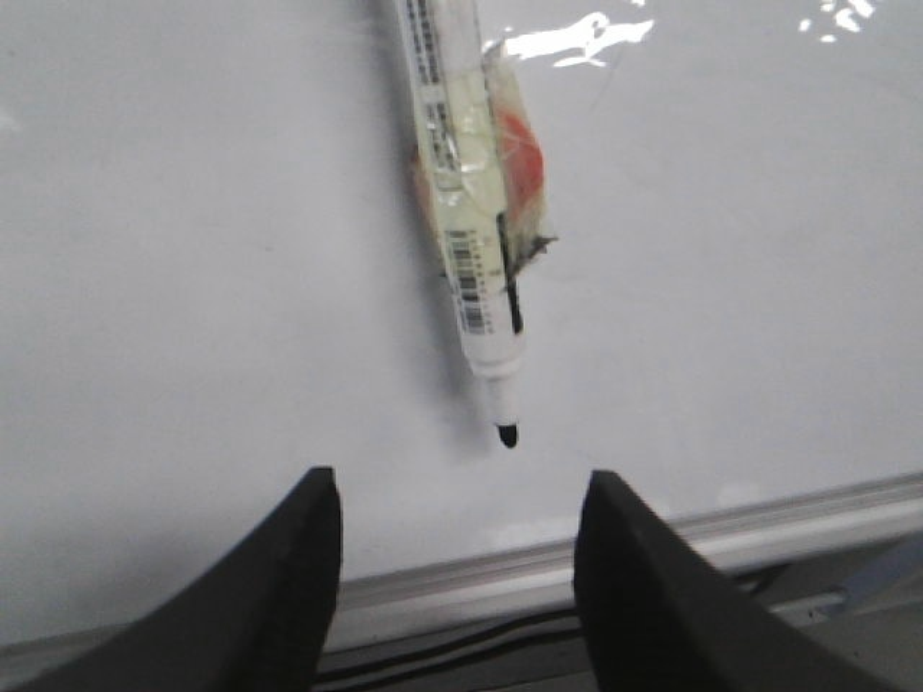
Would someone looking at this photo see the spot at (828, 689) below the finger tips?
yes
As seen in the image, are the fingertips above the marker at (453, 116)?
no
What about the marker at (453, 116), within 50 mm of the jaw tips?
no
